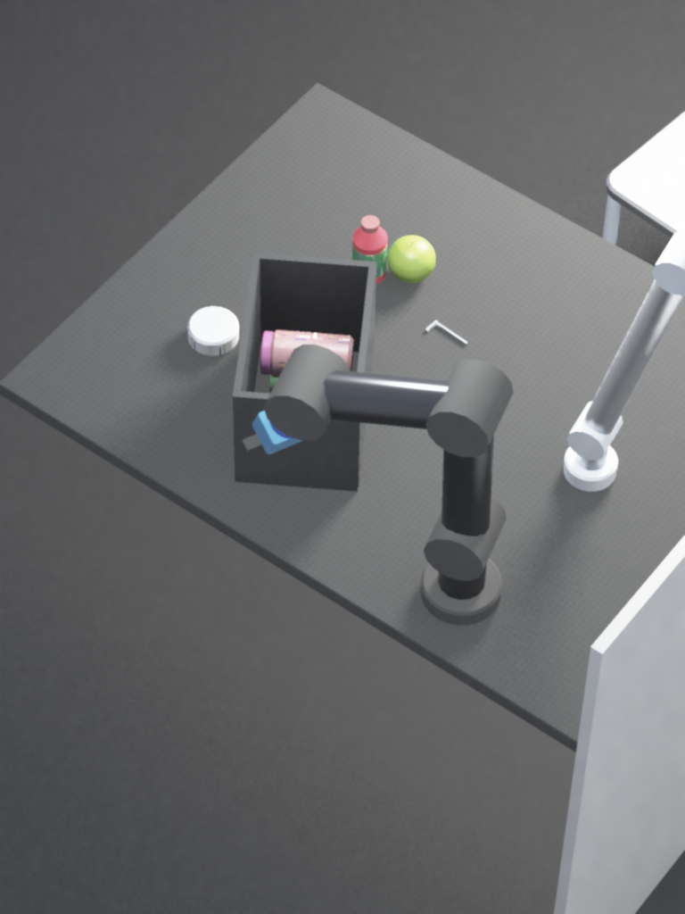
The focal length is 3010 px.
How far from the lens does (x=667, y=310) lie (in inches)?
175.77

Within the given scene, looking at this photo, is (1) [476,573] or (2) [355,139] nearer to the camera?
(1) [476,573]

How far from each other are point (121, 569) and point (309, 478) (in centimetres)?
107.1

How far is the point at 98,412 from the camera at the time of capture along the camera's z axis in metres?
4.942

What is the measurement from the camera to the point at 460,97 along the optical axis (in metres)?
6.610

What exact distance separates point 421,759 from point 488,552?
1.078m

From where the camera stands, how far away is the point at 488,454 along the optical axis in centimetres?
441.2

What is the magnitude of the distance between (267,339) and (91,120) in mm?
1862

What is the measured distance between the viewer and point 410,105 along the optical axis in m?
6.593

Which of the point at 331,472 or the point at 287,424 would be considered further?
the point at 331,472

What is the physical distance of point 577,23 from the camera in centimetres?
675.6

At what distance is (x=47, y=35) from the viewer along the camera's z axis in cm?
671.2

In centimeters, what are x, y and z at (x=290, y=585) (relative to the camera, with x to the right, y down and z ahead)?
(-10.1, 24.9, 580.2)

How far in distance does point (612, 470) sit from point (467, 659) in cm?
42.0

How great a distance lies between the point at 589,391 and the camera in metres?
4.983

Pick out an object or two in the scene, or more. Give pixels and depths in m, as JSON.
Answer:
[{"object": "can", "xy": [212, 331], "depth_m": 5.006}]

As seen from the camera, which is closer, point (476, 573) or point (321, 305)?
point (476, 573)

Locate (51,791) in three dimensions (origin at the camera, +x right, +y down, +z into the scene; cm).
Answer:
(-53.4, 61.2, 551.4)
